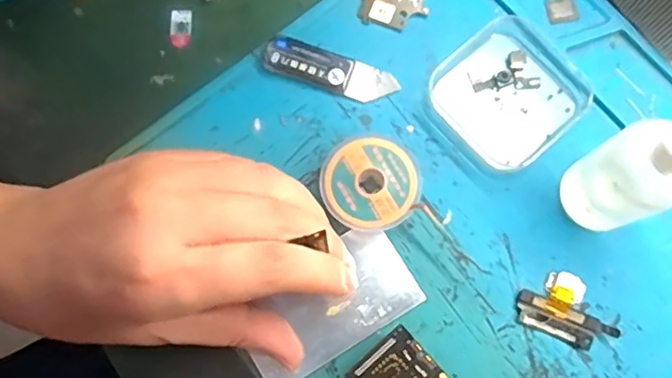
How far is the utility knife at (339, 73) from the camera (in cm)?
29.0
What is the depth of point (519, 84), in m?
0.274
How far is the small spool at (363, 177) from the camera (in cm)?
27.4
